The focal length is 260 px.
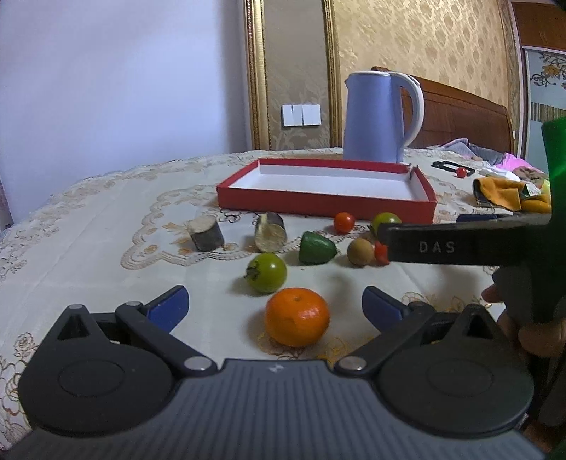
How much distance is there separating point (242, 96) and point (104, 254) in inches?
36.48

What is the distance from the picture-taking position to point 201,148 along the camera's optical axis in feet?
3.407

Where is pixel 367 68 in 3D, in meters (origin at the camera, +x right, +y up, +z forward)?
(0.455, 0.779, 1.097)

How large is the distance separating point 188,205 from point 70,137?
2.866 ft

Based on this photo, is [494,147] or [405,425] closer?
[405,425]

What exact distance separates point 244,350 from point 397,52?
155.9 cm

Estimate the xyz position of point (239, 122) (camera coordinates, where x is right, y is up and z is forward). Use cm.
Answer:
(-15.7, 42.9, 105.1)

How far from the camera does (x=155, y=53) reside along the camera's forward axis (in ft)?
2.673

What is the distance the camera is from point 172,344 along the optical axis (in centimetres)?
6.9

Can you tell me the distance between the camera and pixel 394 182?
1.533ft

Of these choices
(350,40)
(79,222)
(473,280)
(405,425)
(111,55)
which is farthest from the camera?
(350,40)

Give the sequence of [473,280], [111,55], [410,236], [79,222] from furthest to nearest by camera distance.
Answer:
1. [111,55]
2. [79,222]
3. [473,280]
4. [410,236]

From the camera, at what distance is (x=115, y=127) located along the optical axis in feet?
2.860

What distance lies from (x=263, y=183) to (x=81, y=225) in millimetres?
351

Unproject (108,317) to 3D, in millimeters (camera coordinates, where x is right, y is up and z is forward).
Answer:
(-68, -37, 86)

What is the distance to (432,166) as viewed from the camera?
61.3cm

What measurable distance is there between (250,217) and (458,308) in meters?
0.281

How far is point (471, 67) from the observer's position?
132.5 centimetres

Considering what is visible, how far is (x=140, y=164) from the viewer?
96.6cm

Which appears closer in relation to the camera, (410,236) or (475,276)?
(410,236)

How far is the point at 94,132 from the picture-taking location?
0.843 m

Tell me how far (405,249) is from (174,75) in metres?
1.080

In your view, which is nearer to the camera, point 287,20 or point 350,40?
point 287,20
